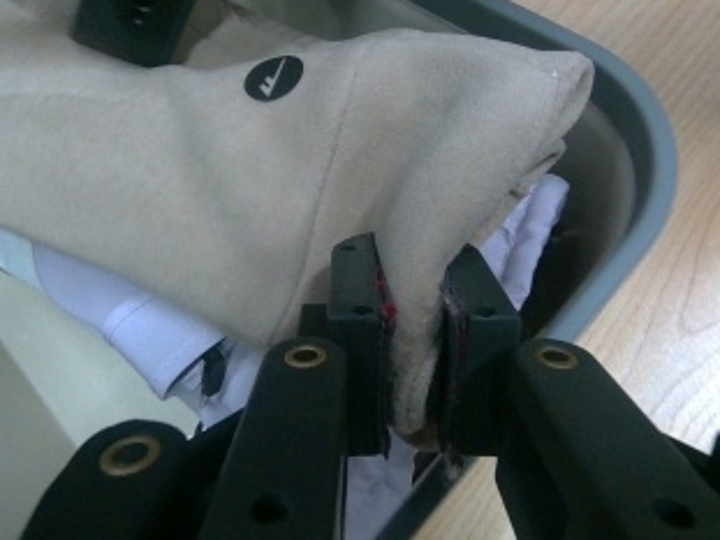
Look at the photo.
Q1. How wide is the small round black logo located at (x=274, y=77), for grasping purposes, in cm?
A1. About 1.2 cm.

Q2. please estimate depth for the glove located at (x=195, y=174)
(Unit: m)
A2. The depth is 0.098 m.

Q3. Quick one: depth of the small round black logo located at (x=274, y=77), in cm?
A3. Looks like 9.9 cm.

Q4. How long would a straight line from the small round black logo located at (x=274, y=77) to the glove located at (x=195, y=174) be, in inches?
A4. That's roughly 1.0 in.

